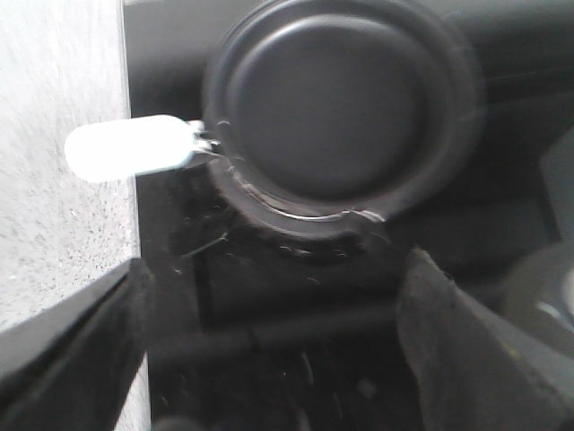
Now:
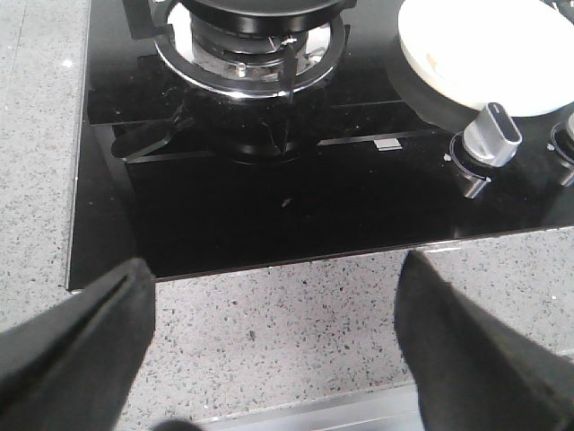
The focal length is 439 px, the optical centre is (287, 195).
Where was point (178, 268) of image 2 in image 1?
out of view
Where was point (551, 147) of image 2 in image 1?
out of view
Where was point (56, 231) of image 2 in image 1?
[137, 428]
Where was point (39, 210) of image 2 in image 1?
hidden
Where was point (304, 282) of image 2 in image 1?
out of view
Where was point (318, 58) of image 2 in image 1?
hidden
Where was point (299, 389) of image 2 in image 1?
out of view
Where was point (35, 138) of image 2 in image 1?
hidden
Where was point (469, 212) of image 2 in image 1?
hidden
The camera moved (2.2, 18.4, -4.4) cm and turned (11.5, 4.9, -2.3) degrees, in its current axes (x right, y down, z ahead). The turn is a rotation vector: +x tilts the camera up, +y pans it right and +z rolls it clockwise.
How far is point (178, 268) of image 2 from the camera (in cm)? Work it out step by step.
Same point in image 1: out of view, so can't triangulate
Estimated depth ≈ 28.7 cm
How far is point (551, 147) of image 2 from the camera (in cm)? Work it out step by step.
Same point in image 1: out of view, so can't triangulate
Estimated depth ≈ 37.2 cm
